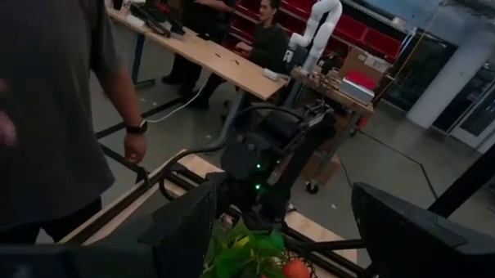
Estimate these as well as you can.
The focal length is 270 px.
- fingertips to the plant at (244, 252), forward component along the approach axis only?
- 12.5 centimetres or so.
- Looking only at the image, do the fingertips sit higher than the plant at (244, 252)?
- Yes.
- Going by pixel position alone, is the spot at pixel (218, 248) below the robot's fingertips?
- Yes.
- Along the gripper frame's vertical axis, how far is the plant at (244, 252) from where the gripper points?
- Go 13.9 centimetres down.
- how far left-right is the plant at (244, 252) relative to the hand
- Roughly 3.1 centimetres left.
